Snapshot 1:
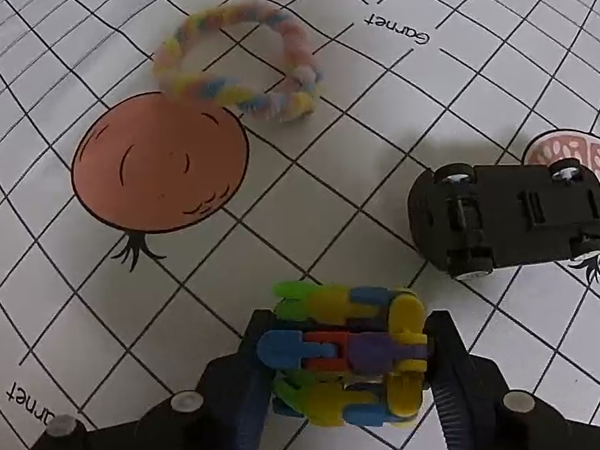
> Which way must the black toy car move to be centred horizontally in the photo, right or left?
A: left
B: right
A
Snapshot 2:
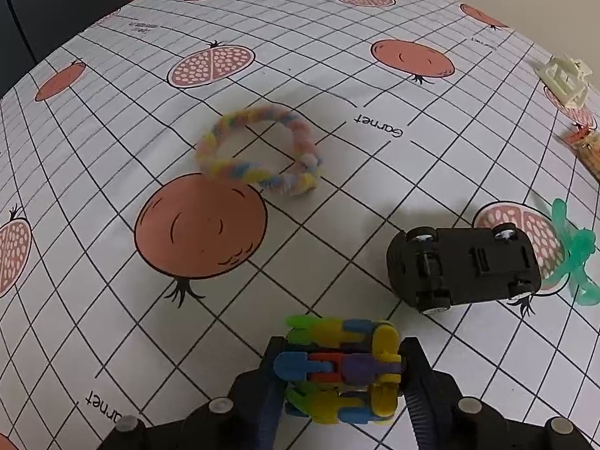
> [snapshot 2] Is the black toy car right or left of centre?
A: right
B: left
A
